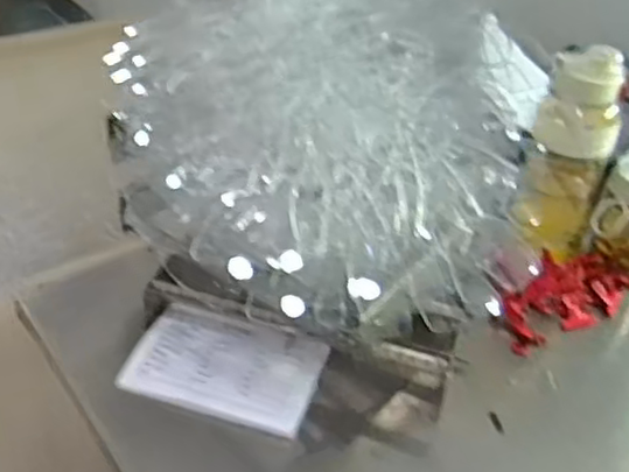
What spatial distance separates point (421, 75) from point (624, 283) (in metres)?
0.40

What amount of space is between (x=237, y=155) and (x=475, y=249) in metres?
0.22

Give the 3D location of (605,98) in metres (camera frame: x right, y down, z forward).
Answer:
(0.295, -0.141, 0.824)

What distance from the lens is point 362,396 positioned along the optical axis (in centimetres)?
94.7

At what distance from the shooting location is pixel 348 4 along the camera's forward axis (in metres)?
0.66

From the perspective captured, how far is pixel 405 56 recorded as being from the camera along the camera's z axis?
654 millimetres

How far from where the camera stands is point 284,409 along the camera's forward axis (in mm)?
738

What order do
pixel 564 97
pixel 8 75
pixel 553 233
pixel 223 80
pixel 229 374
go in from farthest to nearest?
1. pixel 8 75
2. pixel 553 233
3. pixel 564 97
4. pixel 229 374
5. pixel 223 80

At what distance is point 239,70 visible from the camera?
63.8 cm

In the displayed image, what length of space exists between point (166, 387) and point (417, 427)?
0.784 ft

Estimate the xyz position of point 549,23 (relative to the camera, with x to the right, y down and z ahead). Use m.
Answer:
(0.415, -0.377, 1.423)

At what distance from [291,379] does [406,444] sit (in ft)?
0.43

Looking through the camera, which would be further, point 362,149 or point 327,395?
point 327,395

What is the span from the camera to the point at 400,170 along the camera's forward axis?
0.67 m

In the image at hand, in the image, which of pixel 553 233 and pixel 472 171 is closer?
pixel 472 171

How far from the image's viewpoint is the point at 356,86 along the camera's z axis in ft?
2.15

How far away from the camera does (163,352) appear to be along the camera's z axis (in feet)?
2.58

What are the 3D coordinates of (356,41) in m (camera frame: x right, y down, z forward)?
(0.034, -0.160, 0.650)

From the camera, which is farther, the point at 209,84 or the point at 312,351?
the point at 312,351

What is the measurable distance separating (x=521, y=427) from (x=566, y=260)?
0.755ft

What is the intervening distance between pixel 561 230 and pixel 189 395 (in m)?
0.47

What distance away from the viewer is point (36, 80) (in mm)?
1561

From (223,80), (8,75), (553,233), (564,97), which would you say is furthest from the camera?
(8,75)
